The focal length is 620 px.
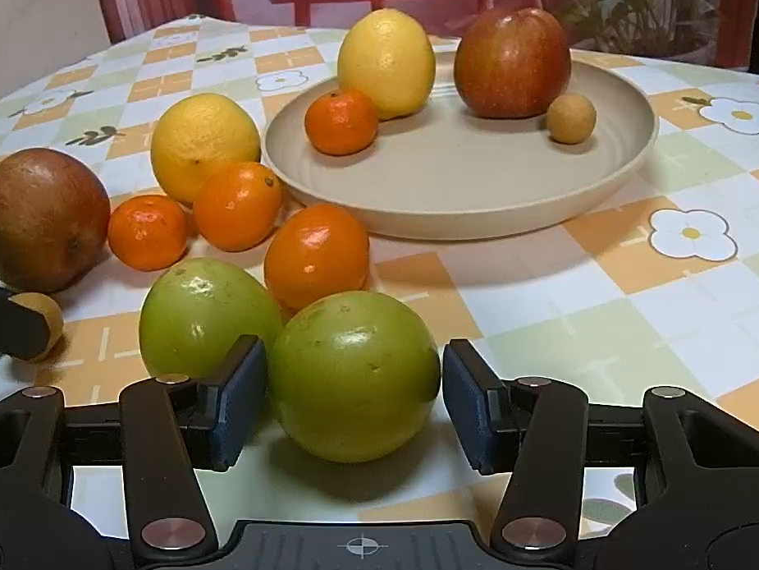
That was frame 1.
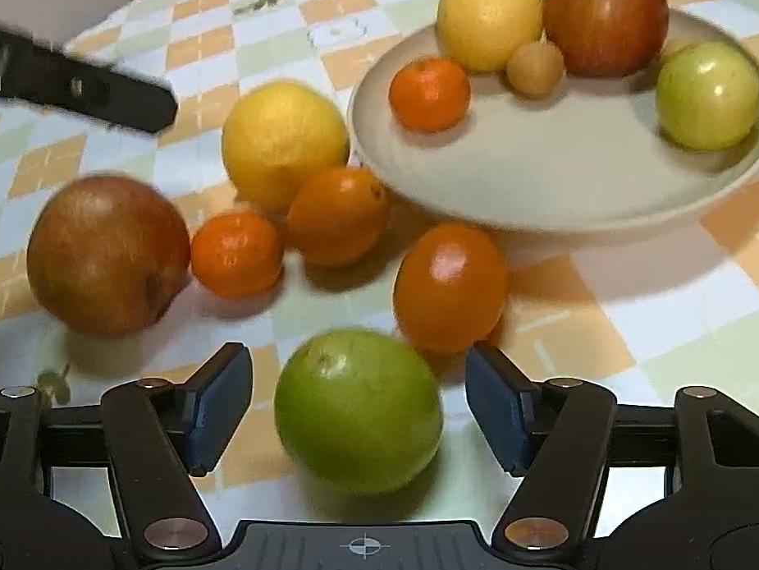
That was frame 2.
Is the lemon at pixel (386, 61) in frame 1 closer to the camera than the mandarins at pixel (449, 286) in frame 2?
no
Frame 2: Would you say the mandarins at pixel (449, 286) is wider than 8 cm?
no
